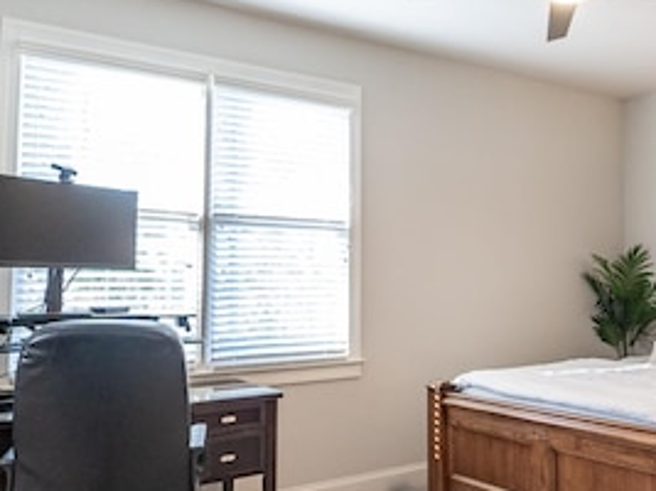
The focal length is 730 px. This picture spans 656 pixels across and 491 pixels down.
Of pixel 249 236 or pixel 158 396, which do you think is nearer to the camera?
pixel 158 396

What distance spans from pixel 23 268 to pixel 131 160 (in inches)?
29.5

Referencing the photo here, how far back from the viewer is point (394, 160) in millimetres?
4739

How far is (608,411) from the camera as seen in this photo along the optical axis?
3.02 m

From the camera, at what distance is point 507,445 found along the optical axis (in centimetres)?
355

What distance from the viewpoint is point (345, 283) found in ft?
14.9

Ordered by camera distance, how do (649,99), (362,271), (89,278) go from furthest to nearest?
(649,99) → (362,271) → (89,278)

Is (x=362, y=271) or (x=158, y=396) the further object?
(x=362, y=271)

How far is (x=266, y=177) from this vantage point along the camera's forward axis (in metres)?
4.39

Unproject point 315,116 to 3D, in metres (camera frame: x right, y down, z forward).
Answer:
(-0.04, -0.78, 4.54)

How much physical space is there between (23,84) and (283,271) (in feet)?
5.15

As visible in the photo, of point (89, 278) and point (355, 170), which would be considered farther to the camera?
point (355, 170)

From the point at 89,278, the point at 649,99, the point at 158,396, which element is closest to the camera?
the point at 158,396

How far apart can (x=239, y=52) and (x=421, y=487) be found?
285 centimetres

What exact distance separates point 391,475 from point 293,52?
2.64 m

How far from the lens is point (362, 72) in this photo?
465cm

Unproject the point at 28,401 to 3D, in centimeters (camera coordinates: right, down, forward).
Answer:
(-96, 52, 275)

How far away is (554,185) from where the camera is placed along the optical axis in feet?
17.7

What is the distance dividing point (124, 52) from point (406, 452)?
9.25 ft

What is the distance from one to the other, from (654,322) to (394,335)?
2194 mm

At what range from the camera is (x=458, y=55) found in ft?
15.9

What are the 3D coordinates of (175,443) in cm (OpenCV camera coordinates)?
(-51, 71, 282)

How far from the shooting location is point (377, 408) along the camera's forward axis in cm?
458
